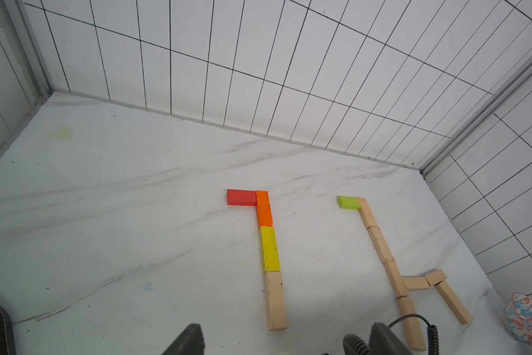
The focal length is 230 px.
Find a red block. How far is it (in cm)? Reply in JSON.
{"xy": [241, 198], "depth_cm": 47.8}
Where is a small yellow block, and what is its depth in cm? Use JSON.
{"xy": [266, 230], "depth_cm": 45.2}
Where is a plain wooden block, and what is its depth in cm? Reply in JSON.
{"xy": [447, 292], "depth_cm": 53.9}
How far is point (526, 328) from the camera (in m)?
0.518
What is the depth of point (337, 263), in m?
0.491
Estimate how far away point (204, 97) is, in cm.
57.3
